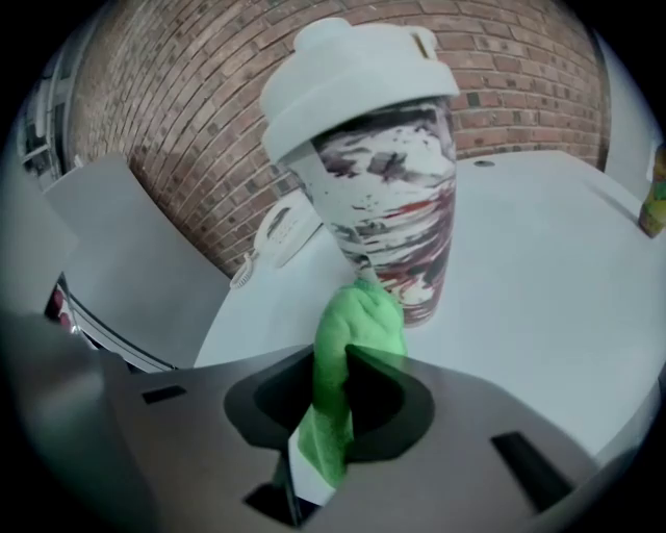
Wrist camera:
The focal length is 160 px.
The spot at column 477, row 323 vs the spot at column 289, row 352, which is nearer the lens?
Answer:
The spot at column 289, row 352.
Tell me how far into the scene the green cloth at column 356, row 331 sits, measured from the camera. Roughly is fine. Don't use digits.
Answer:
Ninety-nine millimetres.
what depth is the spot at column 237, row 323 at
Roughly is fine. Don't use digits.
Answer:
Two hundred seventy-one millimetres.
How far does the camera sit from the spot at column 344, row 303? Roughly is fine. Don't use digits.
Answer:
One hundred six millimetres.
